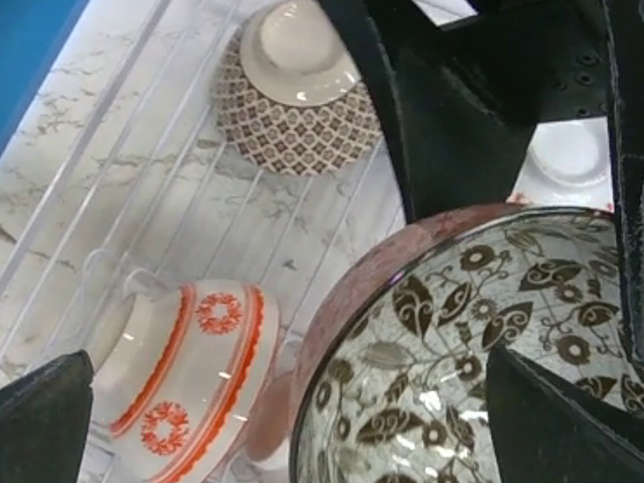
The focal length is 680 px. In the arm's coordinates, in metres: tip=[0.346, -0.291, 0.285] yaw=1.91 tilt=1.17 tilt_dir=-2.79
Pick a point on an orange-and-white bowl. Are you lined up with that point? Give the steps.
Orange-and-white bowl: at (183, 358)
Where the gripper would land if lowered vertically: (307, 445)
Error right in the picture ≈ -0.051 m
Error up in the picture ≈ 0.029 m
Picture right, in the arm's axes = (cos(yaw), sin(yaw)) = (cos(1.91), sin(1.91)) = (-0.333, 0.943)
Picture up, in the arm's axes = (-sin(yaw), cos(yaw)) = (-0.943, -0.333)
Move = error right × picture right + error up × picture up = -0.051 × (-0.333, 0.943) + 0.029 × (-0.943, -0.333) = (-0.010, -0.058) m
Goal = tip + move = (0.346, -0.291) + (-0.010, -0.058) = (0.336, -0.349) m
Length of the move = √((-0.010)² + (-0.058)²) = 0.059 m
Lined up (within 0.02 m)? 0.059 ≥ 0.02, so no
